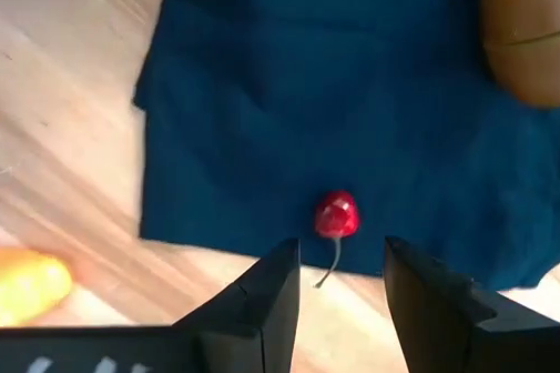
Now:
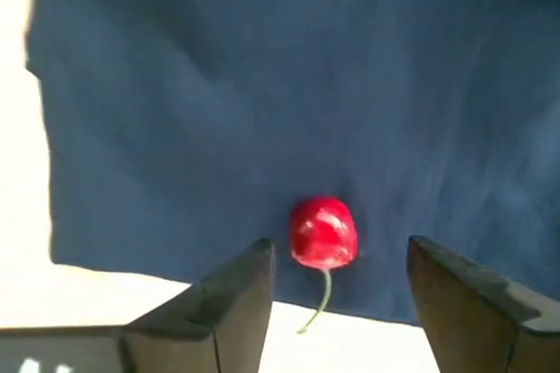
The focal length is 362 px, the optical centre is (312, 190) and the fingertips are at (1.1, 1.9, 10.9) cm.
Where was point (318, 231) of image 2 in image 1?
[333, 212]
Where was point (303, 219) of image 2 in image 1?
[323, 205]
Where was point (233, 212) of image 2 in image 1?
[274, 201]
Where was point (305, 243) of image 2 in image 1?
[324, 221]
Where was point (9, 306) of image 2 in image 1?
[101, 272]
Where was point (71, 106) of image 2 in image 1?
[168, 127]
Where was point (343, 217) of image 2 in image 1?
[350, 203]
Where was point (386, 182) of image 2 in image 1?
[376, 182]
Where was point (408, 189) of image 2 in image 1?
[390, 187]
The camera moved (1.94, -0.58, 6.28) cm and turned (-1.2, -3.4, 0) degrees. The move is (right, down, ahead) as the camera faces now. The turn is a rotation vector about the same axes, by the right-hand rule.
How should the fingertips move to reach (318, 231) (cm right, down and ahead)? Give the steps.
Match in image 1: (333, 212)
Lens distortion: small
With the camera's turn undone = (333, 212) rotated by (1.2, 3.4, 0) degrees = (355, 204)
Disparity in x = 355 - 318 = 37 px
Pixels from centre = 355 - 312 = 43 px
Depth = (focal length * move right - pixels from centre * move ahead) / disparity = (362 * 1.94 - 43 * 6.28) / 37 = (702.28 - 270.04) / 37 = 432.24 / 37 = 11.7 cm
Right of the camera = (x - centre x) * depth / focal length = (318 - 312) * 11.7 / 362 = 0.2 cm
Down from the camera = (y - centre y) * depth / focal length = (231 - 190) * 11.7 / 362 = 1.3 cm
From the fingertips = (right, down, depth) - fingertips = (0.2, 1.3, 11.7) - (1.1, 1.9, 10.9) = (-0.9, -0.6, 0.8) cm
Would closing now pinch that exact spot? maybe
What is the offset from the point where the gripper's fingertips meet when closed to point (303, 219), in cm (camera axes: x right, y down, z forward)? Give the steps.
Match in image 1: (323, 205)
Lens distortion: small
With the camera's turn undone = (323, 205) rotated by (1.2, 3.4, 0) degrees = (345, 197)
Disparity in x = 345 - 303 = 42 px
Pixels from centre = 345 - 312 = 33 px
Depth = (focal length * move right - pixels from centre * move ahead) / disparity = (362 * 1.94 - 33 * 6.28) / 42 = (702.28 - 207.24) / 42 = 495.04 / 42 = 11.8 cm
Right of the camera = (x - centre x) * depth / focal length = (303 - 312) * 11.8 / 362 = -0.3 cm
Down from the camera = (y - centre y) * depth / focal length = (219 - 190) * 11.8 / 362 = 0.9 cm
From the fingertips = (right, down, depth) - fingertips = (-0.3, 0.9, 11.8) - (1.1, 1.9, 10.9) = (-1.4, -1.0, 0.9) cm
Would closing now pinch that exact spot? maybe
